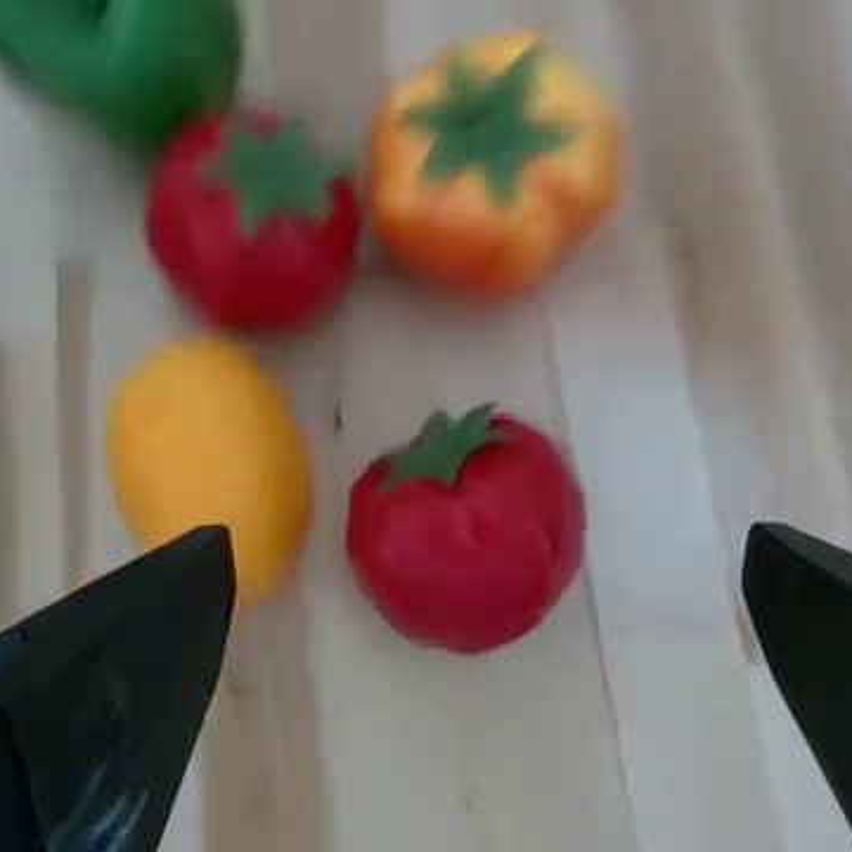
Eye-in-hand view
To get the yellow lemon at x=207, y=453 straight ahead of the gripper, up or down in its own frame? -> down
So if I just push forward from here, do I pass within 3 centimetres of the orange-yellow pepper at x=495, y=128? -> no
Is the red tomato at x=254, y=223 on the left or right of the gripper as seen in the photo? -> left
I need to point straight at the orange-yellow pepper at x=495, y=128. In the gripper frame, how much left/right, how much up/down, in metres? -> 0.011 right; 0.061 up
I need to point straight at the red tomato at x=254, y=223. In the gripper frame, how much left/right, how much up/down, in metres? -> 0.058 left; 0.035 up
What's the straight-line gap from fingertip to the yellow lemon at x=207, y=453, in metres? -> 0.130
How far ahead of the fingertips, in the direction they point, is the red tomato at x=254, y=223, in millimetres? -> 129
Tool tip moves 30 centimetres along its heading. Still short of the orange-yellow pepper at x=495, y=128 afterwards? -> no
